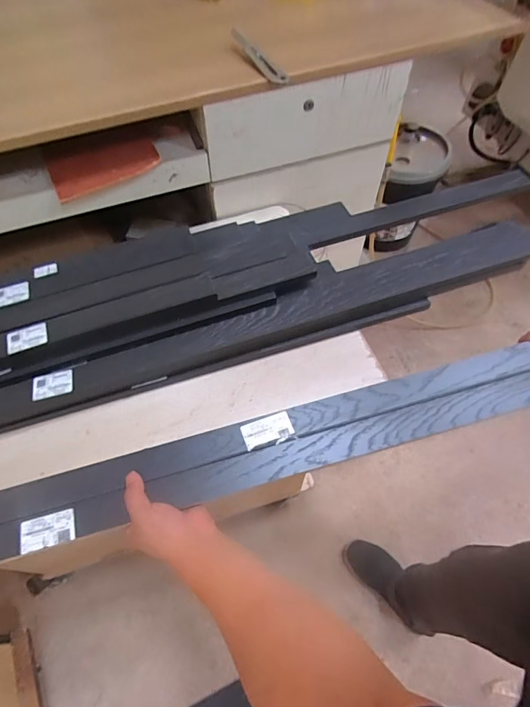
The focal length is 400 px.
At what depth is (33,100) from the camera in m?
0.66

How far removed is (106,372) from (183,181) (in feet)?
1.32

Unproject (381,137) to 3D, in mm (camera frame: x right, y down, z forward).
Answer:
(227, -432, 825)

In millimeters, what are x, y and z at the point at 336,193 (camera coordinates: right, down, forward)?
(152, -350, 895)

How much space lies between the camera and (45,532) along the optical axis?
43.0 cm

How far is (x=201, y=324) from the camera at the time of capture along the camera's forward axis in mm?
669

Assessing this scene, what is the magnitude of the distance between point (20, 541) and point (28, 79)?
30.28 inches

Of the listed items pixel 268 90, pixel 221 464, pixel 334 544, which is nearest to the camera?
pixel 221 464

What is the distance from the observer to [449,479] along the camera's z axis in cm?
117.9

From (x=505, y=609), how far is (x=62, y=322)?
0.81 metres

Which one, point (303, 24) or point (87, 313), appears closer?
point (87, 313)

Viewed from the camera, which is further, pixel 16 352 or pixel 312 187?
pixel 312 187

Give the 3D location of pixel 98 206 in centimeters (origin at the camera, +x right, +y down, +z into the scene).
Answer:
(-31.6, -27.6, 72.9)

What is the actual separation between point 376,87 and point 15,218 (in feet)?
2.28

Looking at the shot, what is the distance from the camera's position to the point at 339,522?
1.12m

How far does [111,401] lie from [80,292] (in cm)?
19.2

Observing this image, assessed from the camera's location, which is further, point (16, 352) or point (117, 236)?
point (117, 236)

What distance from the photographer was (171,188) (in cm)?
76.4

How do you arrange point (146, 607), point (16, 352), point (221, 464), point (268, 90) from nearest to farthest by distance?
point (221, 464), point (16, 352), point (268, 90), point (146, 607)

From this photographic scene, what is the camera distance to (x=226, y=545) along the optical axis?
16.52 inches

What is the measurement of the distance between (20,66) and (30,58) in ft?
0.12

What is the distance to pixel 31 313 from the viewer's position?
0.63 metres

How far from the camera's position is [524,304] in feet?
4.64
